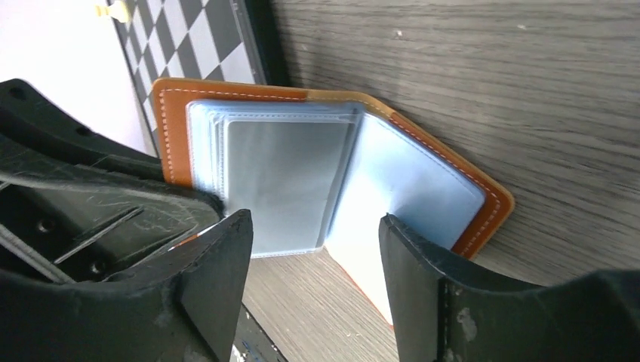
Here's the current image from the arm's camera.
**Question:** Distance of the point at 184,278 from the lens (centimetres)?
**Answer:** 7.6 cm

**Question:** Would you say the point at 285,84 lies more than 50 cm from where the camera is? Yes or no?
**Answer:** no

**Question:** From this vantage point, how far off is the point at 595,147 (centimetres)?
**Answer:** 9.0 cm

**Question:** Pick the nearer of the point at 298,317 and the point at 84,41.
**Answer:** the point at 298,317

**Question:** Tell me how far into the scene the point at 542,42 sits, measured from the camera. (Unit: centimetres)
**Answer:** 9.3 cm

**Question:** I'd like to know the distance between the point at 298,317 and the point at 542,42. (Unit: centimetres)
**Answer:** 25.2 cm

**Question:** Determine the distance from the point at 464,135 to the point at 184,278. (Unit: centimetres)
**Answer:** 10.2 cm

